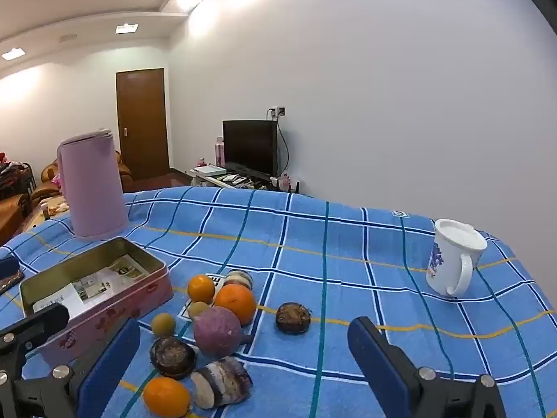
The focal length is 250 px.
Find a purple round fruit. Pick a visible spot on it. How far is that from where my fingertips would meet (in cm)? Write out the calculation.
Where the fingertips would meet: at (244, 315), depth: about 12.9 cm
Purple round fruit: at (217, 331), depth: about 21.8 cm
Ahead = object depth - fingertip depth = 21.8 - 12.9 = 8.9 cm
Right of the fingertips: about -2.4 cm
Down from the fingertips: about 4.1 cm
Straight-line distance = sqrt(ahead^2 + right^2 + down^2) = sqrt(8.9^2 + (-2.4)^2 + 4.1^2) = 10.1 cm
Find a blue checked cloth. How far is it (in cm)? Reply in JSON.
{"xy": [322, 394], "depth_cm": 19.3}
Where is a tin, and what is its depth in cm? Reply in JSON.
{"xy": [158, 275], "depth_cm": 29.8}
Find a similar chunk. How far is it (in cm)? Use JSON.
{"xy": [239, 279], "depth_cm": 30.6}
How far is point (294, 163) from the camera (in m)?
1.828
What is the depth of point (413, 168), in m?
1.062
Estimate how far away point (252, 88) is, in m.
1.962
